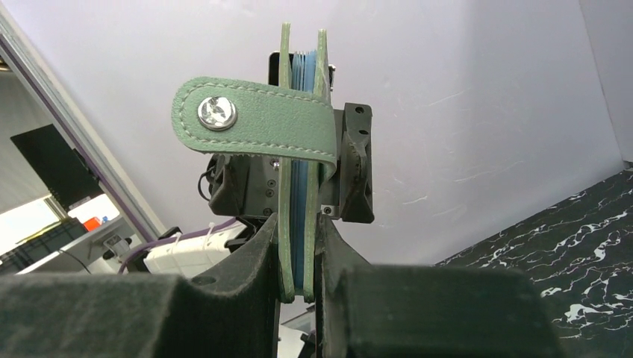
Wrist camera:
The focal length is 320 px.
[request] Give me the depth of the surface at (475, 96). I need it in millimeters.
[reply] About 699 millimeters
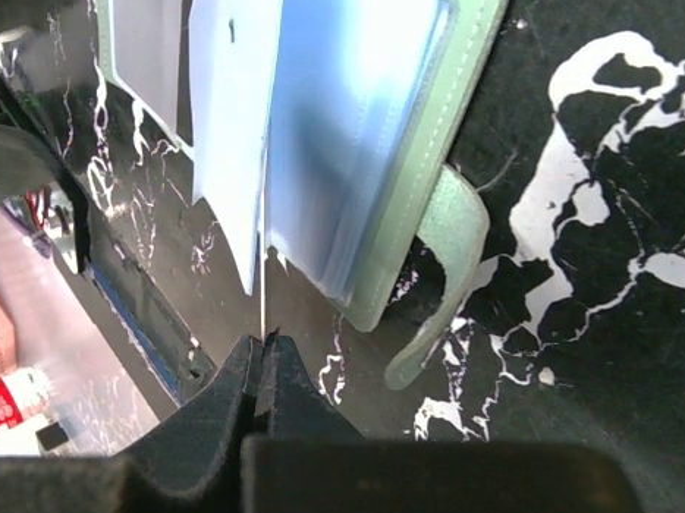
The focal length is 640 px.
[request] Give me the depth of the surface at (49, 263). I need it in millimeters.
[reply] About 471 millimeters
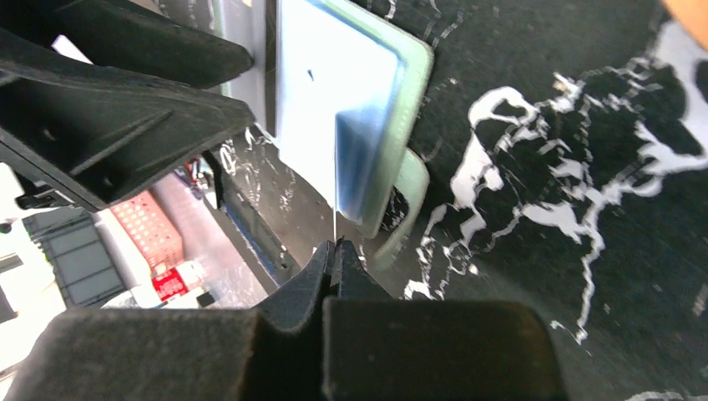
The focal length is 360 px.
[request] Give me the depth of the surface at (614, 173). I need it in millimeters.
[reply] About 96 millimeters
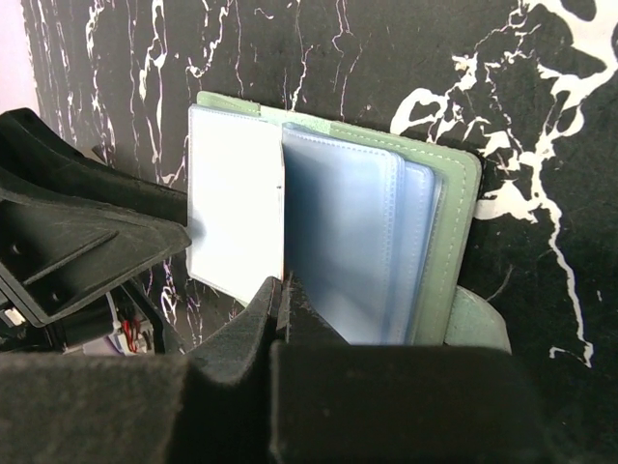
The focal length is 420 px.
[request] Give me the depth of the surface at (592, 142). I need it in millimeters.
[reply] About 98 millimeters
